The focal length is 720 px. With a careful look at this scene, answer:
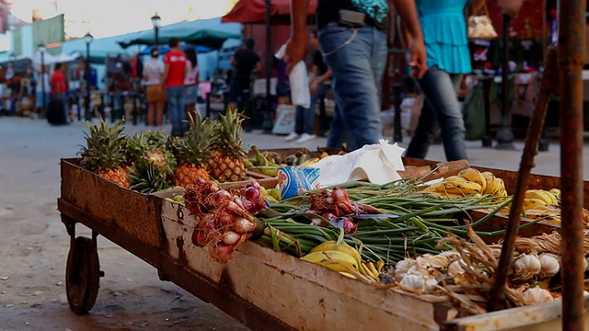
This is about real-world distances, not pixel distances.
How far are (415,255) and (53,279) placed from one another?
9.16 ft

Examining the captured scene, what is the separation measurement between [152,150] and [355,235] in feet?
7.17

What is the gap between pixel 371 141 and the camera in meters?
4.80

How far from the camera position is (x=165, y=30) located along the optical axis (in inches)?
906

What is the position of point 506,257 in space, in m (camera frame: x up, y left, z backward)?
(-0.21, -0.47, -1.58)

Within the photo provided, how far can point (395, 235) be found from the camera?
2340mm

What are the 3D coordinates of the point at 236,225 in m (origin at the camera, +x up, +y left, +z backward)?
(-0.18, 0.17, -2.09)

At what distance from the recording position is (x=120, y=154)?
4.02 meters

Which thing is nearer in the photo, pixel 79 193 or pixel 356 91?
pixel 79 193

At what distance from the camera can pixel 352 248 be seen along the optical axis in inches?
83.3

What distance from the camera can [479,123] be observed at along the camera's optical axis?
11.9 metres

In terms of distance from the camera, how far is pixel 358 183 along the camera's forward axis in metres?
3.10

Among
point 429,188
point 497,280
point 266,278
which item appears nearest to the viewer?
point 497,280

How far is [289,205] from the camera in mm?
2559

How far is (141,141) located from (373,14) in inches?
74.4

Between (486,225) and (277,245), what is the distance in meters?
0.83

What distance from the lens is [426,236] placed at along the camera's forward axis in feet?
7.59

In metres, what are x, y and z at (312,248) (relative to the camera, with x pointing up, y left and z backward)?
(-0.26, -0.06, -2.20)

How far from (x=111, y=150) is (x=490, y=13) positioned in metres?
12.9

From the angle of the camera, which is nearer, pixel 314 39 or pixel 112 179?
pixel 112 179

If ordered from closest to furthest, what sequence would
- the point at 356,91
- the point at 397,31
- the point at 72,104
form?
the point at 356,91 < the point at 397,31 < the point at 72,104

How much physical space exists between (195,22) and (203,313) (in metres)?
21.5

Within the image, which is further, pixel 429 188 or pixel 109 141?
pixel 109 141
